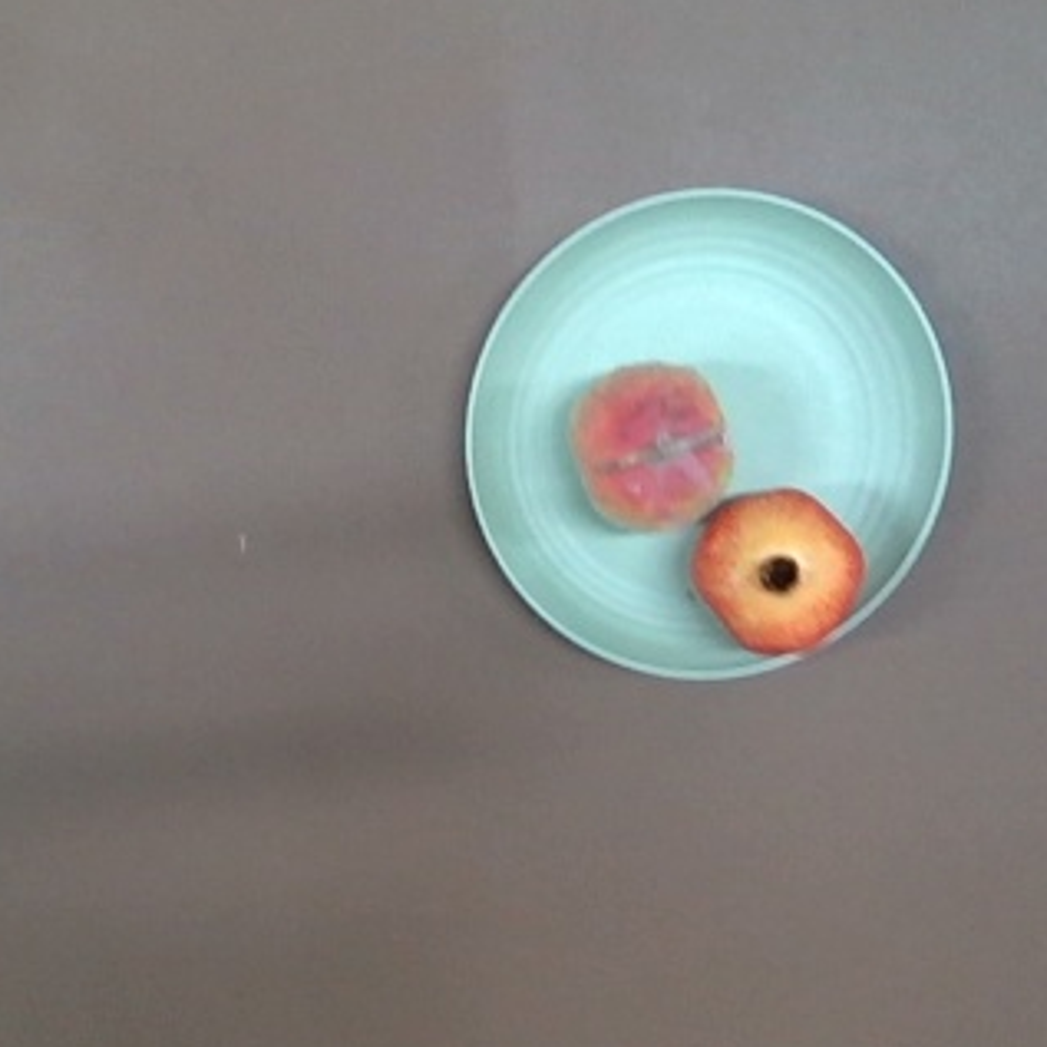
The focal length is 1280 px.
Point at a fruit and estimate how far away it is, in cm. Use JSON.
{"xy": [774, 563], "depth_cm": 56.3}
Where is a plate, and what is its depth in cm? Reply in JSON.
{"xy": [744, 288], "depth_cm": 60.3}
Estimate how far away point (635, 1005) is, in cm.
69.2
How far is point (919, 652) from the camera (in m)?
0.635
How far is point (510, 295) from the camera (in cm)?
61.3
